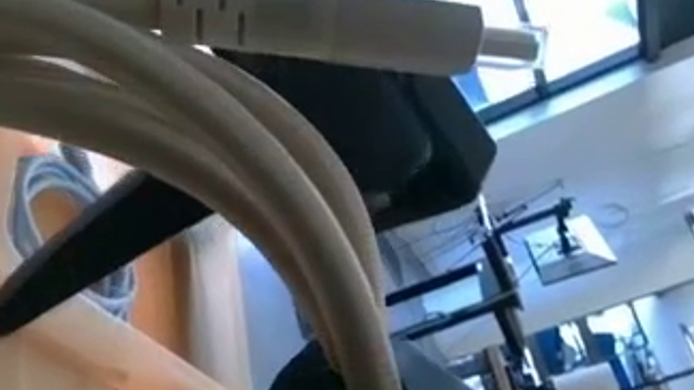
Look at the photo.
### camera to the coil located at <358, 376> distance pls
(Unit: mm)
82 mm

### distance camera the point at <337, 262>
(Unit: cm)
8.4 cm

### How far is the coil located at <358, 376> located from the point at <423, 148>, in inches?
2.8 in

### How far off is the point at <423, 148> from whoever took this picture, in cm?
14.3 cm

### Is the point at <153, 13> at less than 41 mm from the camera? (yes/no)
No

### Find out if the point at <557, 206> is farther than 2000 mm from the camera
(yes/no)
Yes

